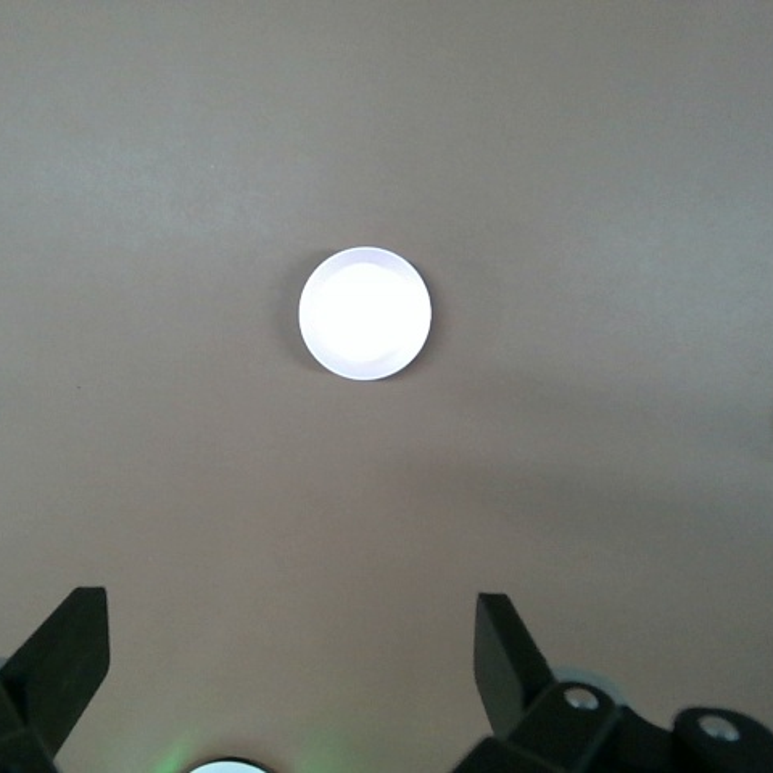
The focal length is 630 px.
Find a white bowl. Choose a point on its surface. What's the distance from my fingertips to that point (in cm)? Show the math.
Where the fingertips would meet: pixel (292, 629), depth ≈ 16.4 cm
White bowl: pixel (364, 313), depth ≈ 60.1 cm
Ahead = object depth - fingertip depth = 60.1 - 16.4 = 43.7 cm
Right of the fingertips ≈ 4.2 cm
Down from the fingertips ≈ -13.9 cm
Distance = √(ahead² + right² + down²) = √(43.7² + 4.2² + (-13.9)²) = 46.0 cm
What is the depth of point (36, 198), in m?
0.604
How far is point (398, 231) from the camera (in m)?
0.595
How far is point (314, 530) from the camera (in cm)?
65.1
